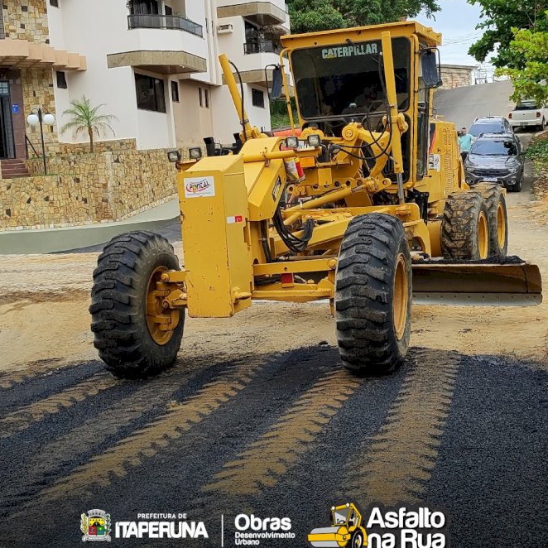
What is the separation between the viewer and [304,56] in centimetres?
987

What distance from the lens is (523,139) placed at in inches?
1675

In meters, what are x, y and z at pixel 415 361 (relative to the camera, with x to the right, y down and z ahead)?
(1.20, 0.75, 7.82)

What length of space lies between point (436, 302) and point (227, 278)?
2567mm

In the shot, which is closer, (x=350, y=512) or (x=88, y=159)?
(x=350, y=512)

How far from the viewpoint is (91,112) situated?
1227 inches

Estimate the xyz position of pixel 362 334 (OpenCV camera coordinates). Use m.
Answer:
(0.67, 0.46, 6.97)

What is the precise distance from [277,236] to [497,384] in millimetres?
2490

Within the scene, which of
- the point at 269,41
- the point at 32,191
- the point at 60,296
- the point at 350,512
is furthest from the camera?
the point at 269,41

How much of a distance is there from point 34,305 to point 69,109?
20.9 meters

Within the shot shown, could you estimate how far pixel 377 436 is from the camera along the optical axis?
578 centimetres

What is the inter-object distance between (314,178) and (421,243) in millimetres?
1457

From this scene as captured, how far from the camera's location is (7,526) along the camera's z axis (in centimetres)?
471

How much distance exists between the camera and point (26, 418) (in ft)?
22.7

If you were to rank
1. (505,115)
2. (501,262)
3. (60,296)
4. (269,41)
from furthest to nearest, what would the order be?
(505,115) → (269,41) → (60,296) → (501,262)

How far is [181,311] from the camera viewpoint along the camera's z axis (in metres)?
8.25

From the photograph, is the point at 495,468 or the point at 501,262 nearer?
the point at 495,468

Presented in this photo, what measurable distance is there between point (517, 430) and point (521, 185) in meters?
24.0

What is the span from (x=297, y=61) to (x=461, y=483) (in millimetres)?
6114

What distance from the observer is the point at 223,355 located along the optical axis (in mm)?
8875

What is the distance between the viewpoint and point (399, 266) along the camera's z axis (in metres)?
7.77

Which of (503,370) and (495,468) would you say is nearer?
(495,468)

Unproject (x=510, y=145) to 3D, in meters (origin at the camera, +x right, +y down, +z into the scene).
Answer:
(7.43, -4.05, 28.77)
